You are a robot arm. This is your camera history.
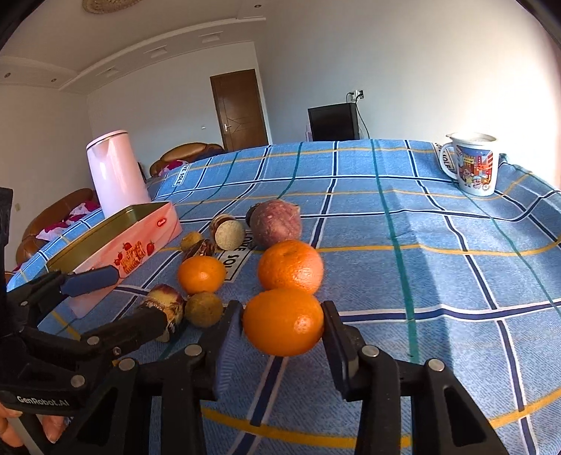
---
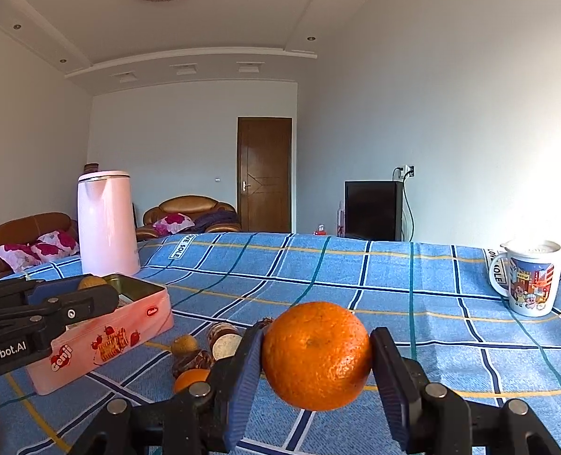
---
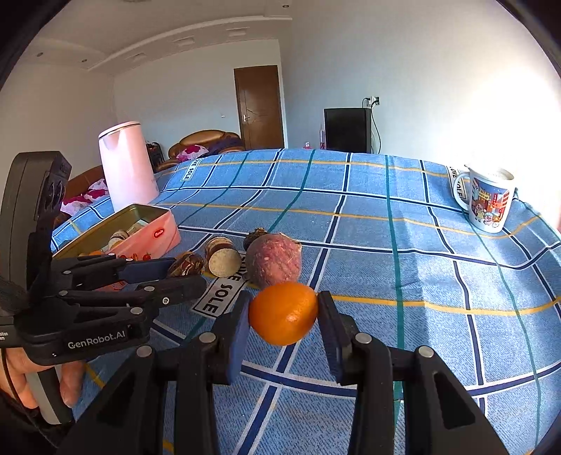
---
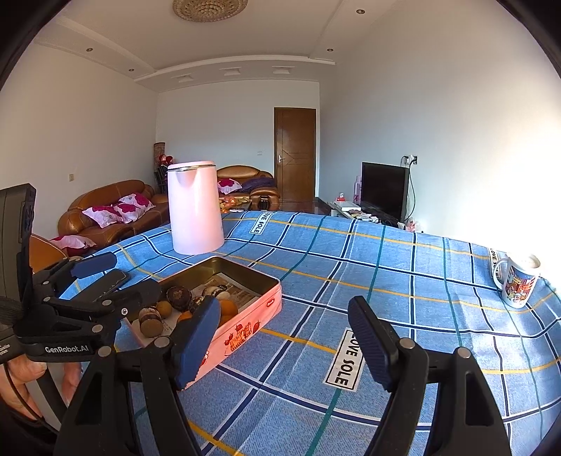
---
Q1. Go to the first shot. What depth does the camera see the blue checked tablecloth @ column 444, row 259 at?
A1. 16.0 centimeters.

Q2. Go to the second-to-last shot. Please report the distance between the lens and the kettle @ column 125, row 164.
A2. 37.8 centimeters.

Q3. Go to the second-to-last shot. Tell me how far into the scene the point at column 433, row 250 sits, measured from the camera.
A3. 20.7 centimeters.

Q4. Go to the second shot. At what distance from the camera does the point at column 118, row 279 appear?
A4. 38.8 centimeters.

